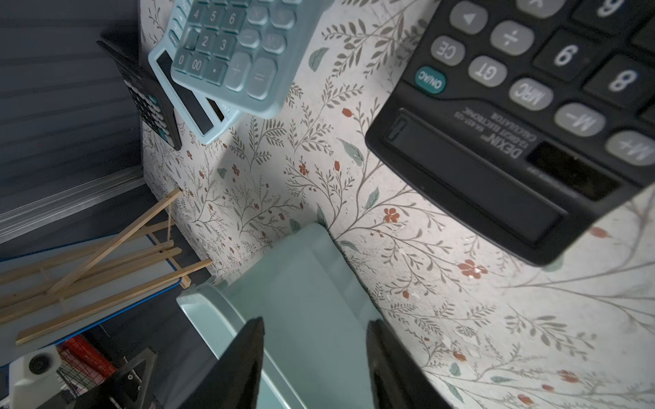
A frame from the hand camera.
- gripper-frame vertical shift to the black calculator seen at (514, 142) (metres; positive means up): 0.060
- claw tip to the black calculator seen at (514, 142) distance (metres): 0.132
